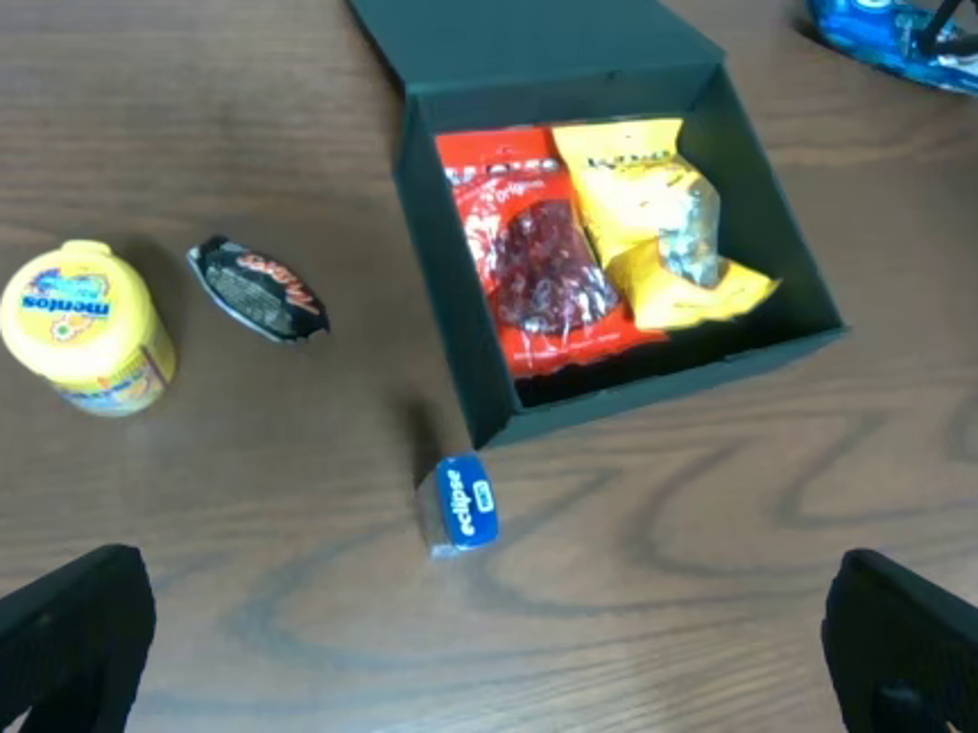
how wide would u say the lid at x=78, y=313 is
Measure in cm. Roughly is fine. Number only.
6
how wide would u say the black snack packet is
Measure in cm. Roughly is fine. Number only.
4
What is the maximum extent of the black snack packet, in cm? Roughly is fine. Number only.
8
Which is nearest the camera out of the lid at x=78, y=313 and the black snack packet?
lid
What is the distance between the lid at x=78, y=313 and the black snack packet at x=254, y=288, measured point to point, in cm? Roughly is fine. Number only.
11
